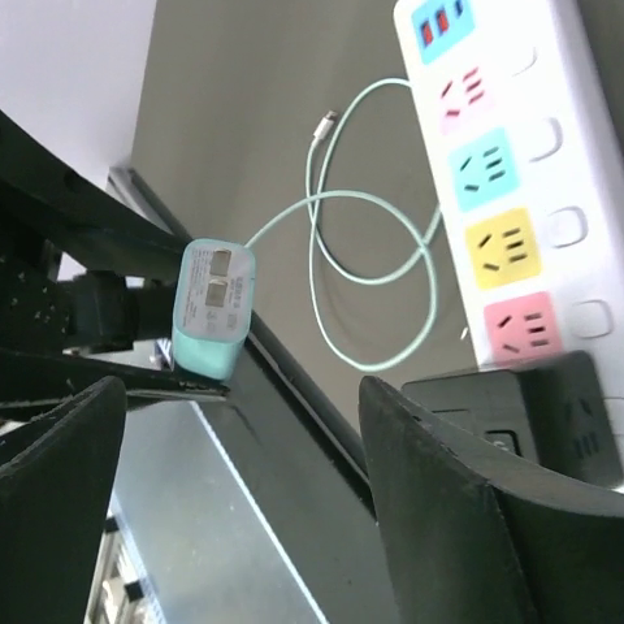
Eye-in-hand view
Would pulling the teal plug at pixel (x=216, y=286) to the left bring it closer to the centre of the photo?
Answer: no
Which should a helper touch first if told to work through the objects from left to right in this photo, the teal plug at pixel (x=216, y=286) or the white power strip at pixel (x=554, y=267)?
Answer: the teal plug
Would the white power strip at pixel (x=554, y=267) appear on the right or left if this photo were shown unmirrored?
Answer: right
